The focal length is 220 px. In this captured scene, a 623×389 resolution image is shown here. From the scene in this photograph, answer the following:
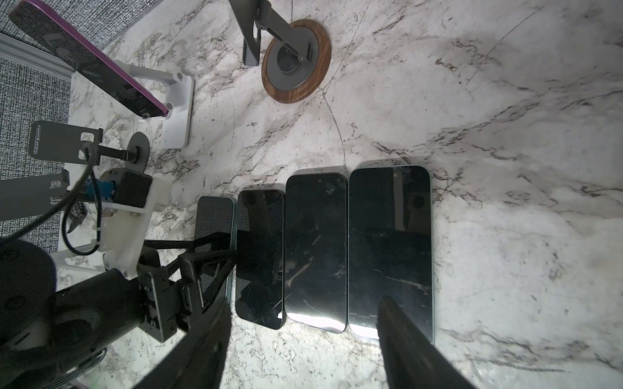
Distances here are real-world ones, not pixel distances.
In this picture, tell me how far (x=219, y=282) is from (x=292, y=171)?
142mm

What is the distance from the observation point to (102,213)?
196 millimetres

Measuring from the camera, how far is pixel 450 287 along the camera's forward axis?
0.582 feet

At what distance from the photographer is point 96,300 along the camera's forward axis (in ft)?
0.568

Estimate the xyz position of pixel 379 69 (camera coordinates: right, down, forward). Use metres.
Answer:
(0.077, -0.110, 0.218)

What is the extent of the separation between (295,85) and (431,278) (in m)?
0.225

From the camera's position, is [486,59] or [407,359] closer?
[407,359]

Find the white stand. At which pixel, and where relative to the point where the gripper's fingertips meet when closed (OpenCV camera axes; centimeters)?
(177, 111), offset (-20.2, -16.5, 26.0)

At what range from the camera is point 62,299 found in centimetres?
16.3

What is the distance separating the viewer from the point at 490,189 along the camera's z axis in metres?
0.170

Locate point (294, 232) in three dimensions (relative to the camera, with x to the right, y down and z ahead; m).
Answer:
(-0.009, 0.047, 0.239)

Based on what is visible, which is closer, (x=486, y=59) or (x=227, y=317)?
(x=227, y=317)

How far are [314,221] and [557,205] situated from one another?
184 millimetres

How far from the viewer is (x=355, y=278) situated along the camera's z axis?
0.671 feet

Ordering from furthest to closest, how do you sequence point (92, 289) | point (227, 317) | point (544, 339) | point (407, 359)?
point (92, 289) → point (544, 339) → point (227, 317) → point (407, 359)

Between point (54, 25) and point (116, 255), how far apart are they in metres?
0.227

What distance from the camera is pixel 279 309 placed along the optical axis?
0.241 meters

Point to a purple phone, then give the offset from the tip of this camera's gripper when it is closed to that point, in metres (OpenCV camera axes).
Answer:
(91,57), offset (-0.238, -0.188, 0.151)

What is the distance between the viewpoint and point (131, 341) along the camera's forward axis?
37.7cm
